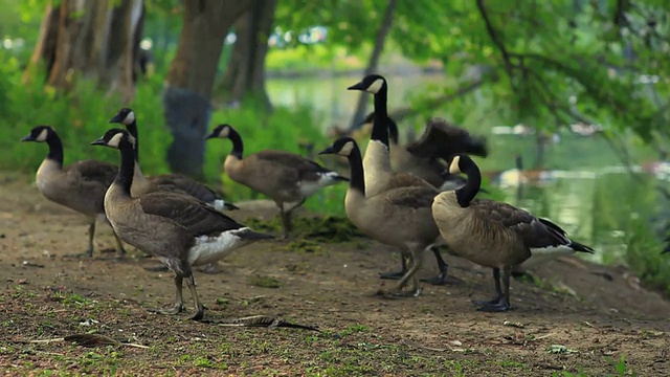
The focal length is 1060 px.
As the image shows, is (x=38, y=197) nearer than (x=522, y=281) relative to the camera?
No

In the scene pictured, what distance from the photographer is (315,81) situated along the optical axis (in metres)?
74.2

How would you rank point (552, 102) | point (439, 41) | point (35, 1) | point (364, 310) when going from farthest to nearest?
point (439, 41), point (35, 1), point (552, 102), point (364, 310)

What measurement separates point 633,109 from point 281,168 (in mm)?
7934

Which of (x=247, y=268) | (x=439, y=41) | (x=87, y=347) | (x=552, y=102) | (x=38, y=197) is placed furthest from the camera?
(x=439, y=41)

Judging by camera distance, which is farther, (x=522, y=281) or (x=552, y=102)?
(x=552, y=102)

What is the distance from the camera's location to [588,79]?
18.4 m

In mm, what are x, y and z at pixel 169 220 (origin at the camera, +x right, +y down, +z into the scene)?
(-1333, 257, 8547)

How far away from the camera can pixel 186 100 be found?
18.3 meters

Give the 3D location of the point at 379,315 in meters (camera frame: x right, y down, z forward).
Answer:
(0.38, 1.08, 9.05)

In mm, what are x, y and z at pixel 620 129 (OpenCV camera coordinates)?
(4822, -1000, 17984)

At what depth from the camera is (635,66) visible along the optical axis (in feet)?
61.3

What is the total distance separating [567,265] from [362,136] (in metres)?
12.5

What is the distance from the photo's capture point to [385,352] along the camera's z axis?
23.7ft

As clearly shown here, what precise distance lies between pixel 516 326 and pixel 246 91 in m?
21.1

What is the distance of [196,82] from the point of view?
1839cm

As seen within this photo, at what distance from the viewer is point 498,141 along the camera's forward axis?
37.3 meters

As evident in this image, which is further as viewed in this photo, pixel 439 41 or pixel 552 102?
pixel 439 41

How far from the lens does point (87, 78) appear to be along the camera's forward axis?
63.1ft

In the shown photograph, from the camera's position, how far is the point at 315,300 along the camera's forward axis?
9617mm

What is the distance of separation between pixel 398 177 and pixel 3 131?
8795 mm

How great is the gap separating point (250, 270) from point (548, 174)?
62.5ft

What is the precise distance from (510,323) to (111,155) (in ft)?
29.4
